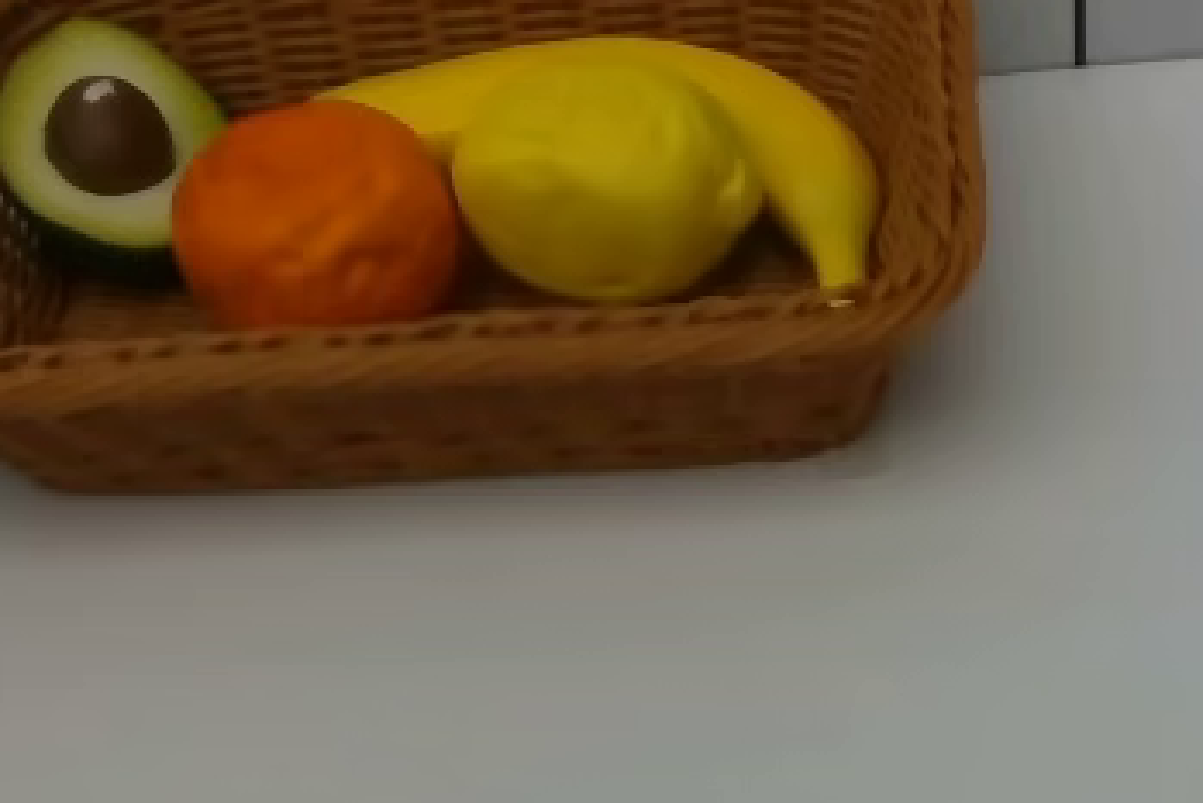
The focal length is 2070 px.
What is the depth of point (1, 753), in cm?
50.9
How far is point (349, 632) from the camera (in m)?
0.53
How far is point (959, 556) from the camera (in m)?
0.53
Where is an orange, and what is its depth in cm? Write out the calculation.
Pixel: (315, 215)
Endpoints: (174, 213), (456, 213)
Size in pixels = 456 − 174 = 282 px
Real size ≈ 7.3 cm
Distance from the camera = focal length × real size / size in pixels = 2070 × 7.3 / 282 = 53.6 cm
